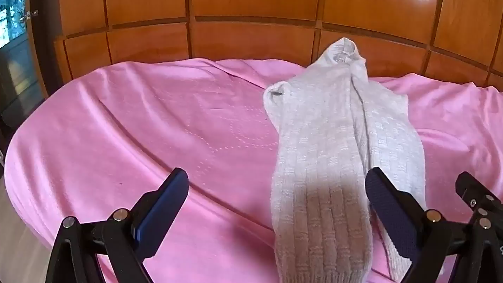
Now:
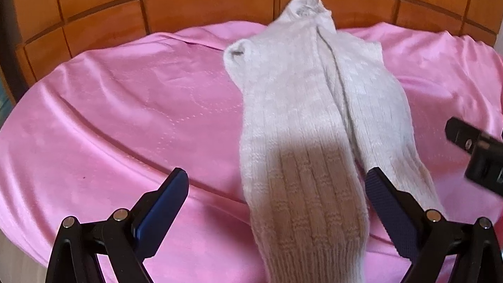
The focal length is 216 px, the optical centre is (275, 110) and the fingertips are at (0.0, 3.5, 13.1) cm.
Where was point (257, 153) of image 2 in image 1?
[287, 189]
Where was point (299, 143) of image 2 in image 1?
[324, 185]
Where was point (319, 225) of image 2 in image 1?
[331, 255]
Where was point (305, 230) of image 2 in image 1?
[319, 258]
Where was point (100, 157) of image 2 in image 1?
[139, 168]
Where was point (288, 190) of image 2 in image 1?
[309, 224]
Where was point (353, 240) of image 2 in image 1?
[357, 270]
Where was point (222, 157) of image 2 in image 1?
[255, 189]
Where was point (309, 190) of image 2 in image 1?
[327, 226]
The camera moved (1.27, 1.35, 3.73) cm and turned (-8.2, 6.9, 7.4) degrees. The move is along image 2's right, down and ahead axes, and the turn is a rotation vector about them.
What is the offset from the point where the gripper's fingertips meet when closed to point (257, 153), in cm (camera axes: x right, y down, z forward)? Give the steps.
Same point in image 1: (287, 189)
Lens distortion: too large to triangulate
Depth by eye: about 21.4 cm
Right of the camera = (x - centre x) * depth / focal length = (257 - 275) * 21.4 / 216 = -1.8 cm
Down from the camera = (y - centre y) * depth / focal length = (153 - 110) * 21.4 / 216 = 4.3 cm
Offset = (right, down, depth) - fingertips = (-1.8, 4.3, 21.4) - (0.0, 3.5, 13.1) = (-1.8, 0.8, 8.3) cm
Between the fingers? no
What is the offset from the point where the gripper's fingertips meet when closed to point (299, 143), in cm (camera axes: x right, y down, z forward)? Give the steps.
Same point in image 1: (324, 185)
Lens distortion: small
With the camera's turn undone = (324, 185) rotated by (8.2, -6.9, -7.4) degrees = (303, 146)
Disparity in x = 303 - 299 = 4 px, too small to triangulate
Depth by eye: about 21.1 cm
Right of the camera = (x - centre x) * depth / focal length = (299 - 275) * 21.1 / 216 = 2.3 cm
Down from the camera = (y - centre y) * depth / focal length = (143 - 110) * 21.1 / 216 = 3.2 cm
Offset = (right, down, depth) - fingertips = (2.3, 3.2, 21.1) - (0.0, 3.5, 13.1) = (2.3, -0.3, 8.0) cm
Between the fingers? no
